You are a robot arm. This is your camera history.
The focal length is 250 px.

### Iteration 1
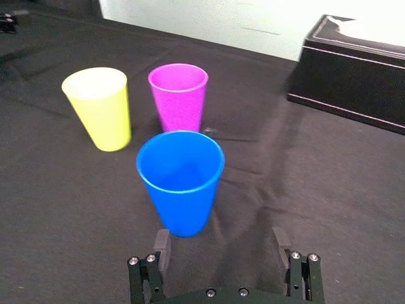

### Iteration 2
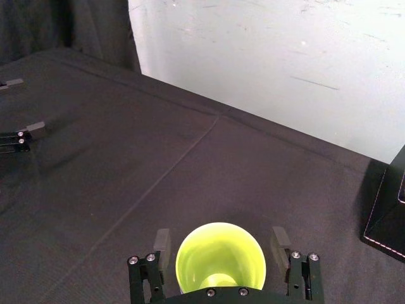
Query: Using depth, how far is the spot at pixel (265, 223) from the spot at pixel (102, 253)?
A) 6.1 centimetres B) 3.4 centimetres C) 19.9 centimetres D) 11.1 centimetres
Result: C
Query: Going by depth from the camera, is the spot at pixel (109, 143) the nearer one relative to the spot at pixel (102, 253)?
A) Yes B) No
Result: B
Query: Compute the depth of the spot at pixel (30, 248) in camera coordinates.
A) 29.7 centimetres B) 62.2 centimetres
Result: A
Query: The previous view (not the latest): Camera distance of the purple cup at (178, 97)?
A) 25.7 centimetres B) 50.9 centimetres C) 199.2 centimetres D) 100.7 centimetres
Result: A
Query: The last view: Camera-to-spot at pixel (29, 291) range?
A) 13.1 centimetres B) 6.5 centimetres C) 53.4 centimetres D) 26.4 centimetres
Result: D
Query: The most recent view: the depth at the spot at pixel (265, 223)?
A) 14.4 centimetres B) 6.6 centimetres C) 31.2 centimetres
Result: C
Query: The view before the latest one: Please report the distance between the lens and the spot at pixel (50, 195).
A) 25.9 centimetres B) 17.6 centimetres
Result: A
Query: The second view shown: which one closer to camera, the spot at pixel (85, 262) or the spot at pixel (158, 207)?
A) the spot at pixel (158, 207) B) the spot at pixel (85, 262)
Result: B
